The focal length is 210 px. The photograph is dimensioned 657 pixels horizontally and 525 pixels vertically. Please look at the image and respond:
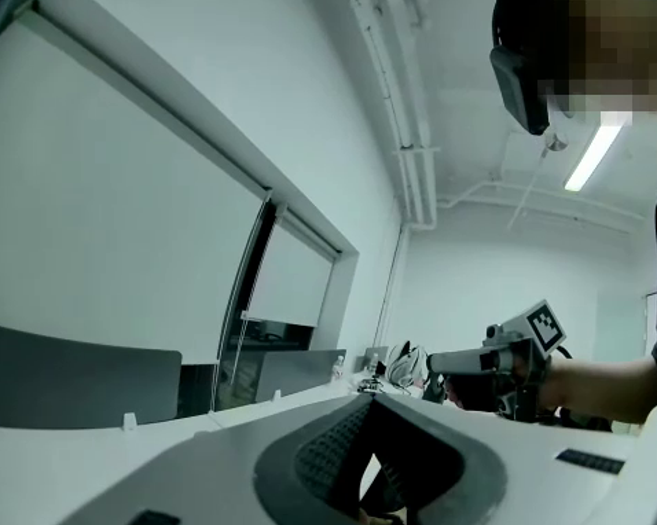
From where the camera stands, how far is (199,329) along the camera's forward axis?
787 millimetres

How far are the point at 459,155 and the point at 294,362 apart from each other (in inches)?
115.54

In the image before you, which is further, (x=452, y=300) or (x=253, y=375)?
(x=452, y=300)

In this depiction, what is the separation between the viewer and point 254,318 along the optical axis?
1.089 metres

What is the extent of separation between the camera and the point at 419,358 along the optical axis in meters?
1.502

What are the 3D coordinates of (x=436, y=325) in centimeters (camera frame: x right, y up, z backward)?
(135.9, -78.1, -231.9)

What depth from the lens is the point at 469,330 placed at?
2.112 metres

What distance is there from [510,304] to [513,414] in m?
2.782

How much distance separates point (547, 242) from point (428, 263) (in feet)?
6.098

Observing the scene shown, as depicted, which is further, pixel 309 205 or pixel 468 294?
pixel 468 294

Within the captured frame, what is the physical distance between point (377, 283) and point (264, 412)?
1.656 m

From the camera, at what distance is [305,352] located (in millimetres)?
1042

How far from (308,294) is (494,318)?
2311 mm

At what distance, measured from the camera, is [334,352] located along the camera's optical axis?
4.180ft

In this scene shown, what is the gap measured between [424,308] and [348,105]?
234.1cm

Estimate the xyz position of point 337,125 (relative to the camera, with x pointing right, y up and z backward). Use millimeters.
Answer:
(28, 856, -1219)

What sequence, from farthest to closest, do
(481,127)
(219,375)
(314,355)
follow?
1. (481,127)
2. (314,355)
3. (219,375)

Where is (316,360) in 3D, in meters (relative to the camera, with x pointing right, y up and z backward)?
(-0.081, -0.558, -1.117)

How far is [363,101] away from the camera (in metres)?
1.467

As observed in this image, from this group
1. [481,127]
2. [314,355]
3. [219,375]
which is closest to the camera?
[219,375]

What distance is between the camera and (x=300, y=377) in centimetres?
100.9

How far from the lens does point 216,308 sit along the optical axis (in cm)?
85.4

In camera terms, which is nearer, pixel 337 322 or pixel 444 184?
pixel 337 322
